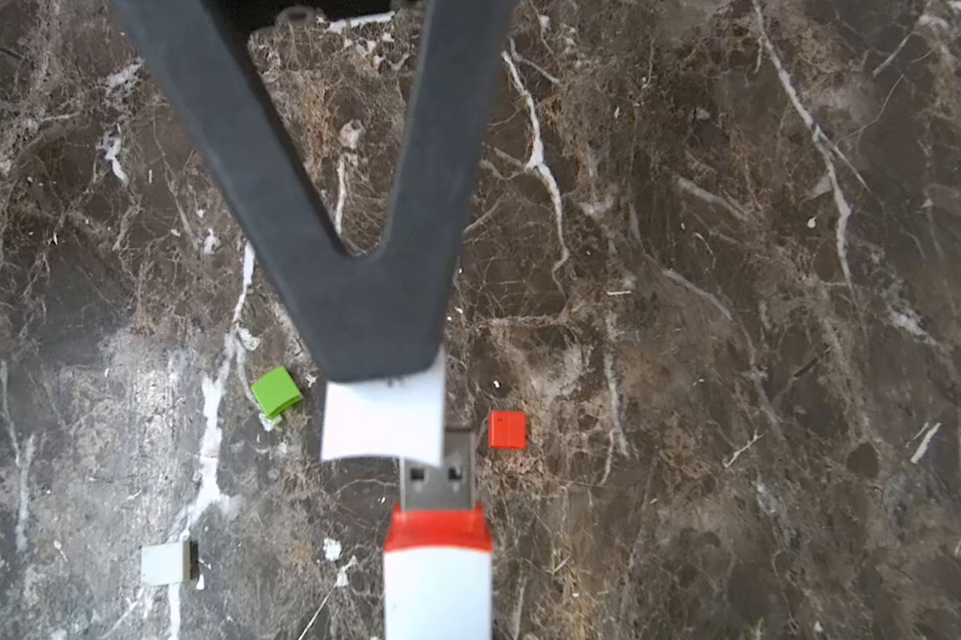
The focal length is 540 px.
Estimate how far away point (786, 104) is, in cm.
31.8
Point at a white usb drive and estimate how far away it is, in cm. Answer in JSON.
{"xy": [439, 622], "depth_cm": 8.9}
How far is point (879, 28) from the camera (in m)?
0.336
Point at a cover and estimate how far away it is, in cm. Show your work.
Pixel: (384, 415)
Edge pixels: (326, 401), (444, 406)
Size in the image = sqrt((444 - 326)**2 + (406 - 401)**2) = 118 px
Real size ~ 1.7 cm
Distance = focal length * real size / size in the image = 540 * 1.7 / 118 = 7.8 cm
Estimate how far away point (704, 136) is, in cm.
30.9
